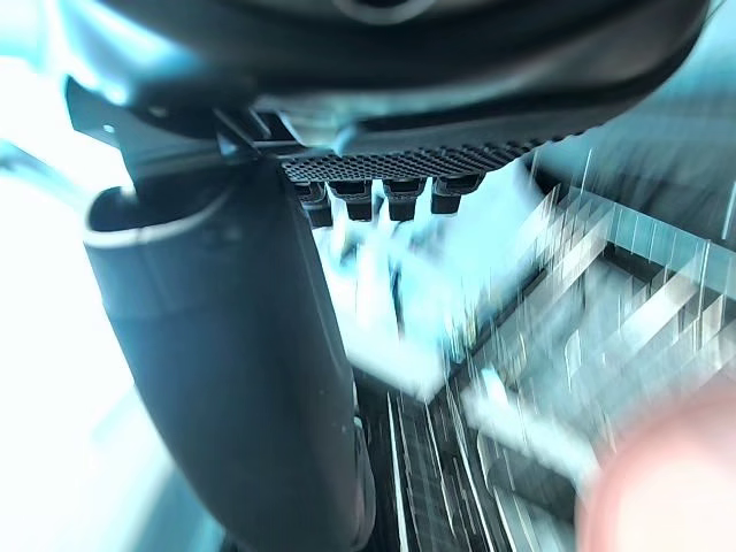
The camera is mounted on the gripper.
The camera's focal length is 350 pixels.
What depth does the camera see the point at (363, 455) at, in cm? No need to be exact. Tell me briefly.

The range from the camera to the point at (363, 455) is 11 cm.

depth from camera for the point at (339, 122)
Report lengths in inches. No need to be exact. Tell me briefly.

The distance between the lens and the point at (339, 122) is 2 in.

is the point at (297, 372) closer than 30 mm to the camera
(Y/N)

N

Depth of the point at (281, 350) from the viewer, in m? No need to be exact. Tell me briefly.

The z-distance from the camera to the point at (281, 350) is 0.06 m.

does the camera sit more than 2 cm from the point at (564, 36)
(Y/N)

Y

